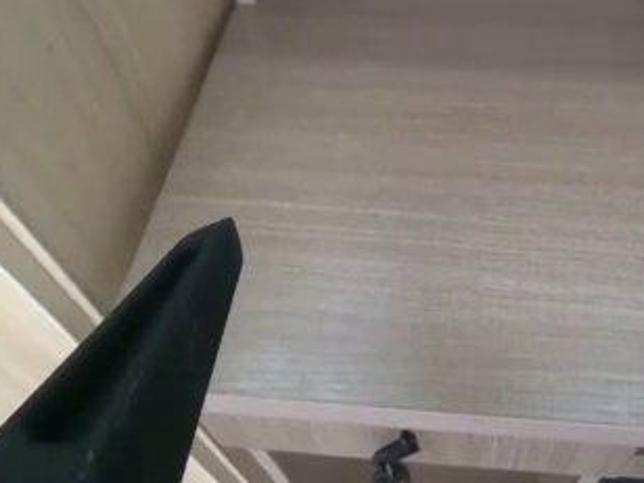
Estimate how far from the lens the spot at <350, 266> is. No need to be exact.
The depth is 42 centimeters.
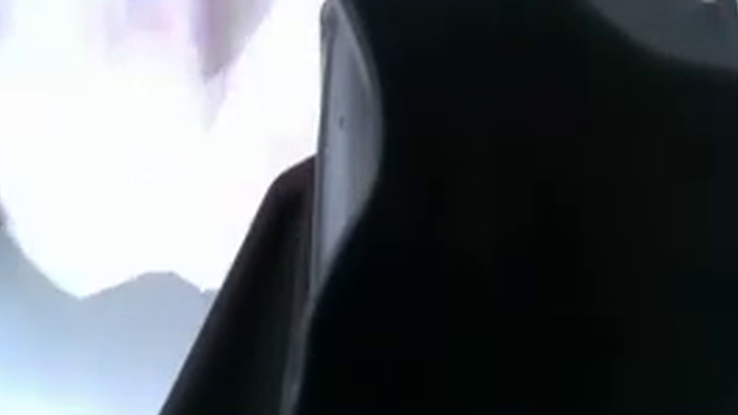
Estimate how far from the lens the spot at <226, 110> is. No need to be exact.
The depth is 42 centimeters.
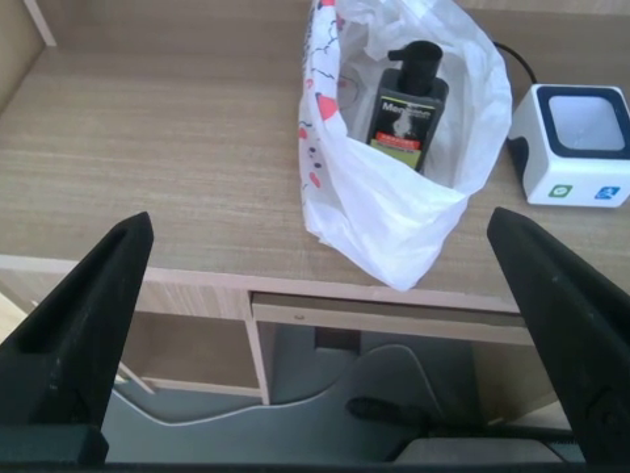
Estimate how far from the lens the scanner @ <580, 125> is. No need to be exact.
The depth is 44 centimeters.
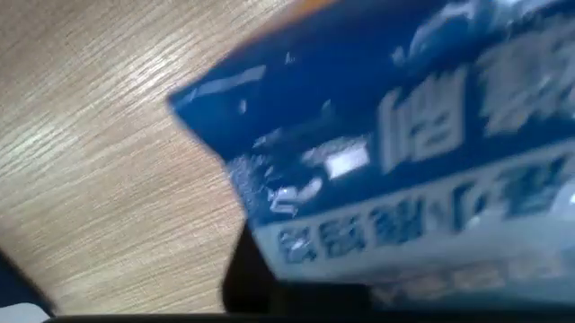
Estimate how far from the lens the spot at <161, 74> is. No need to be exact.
The depth is 17 centimeters.
